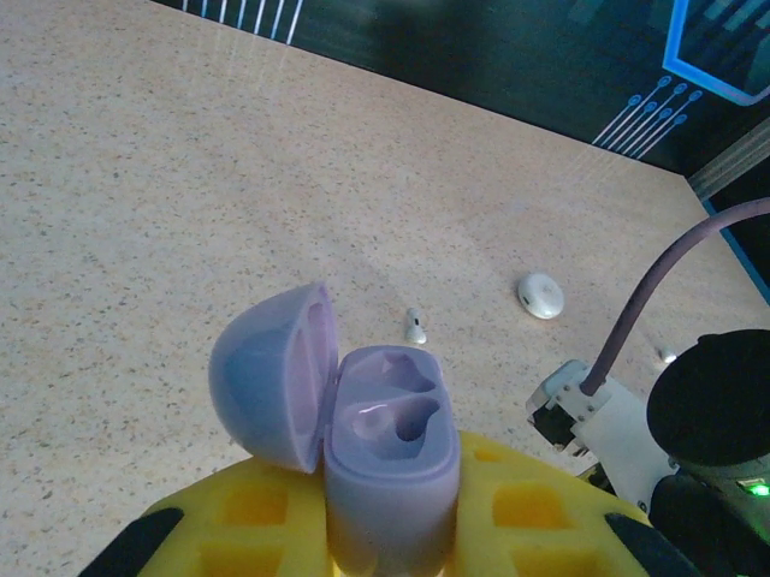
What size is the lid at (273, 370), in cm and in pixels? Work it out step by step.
Actual span ~ 2.7 cm
Opposite edges: (273, 297), (273, 463)
Span in the image = 463 - 297 = 166 px
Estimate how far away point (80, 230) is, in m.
0.312
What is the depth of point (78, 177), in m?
0.333
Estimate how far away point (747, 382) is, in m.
0.157
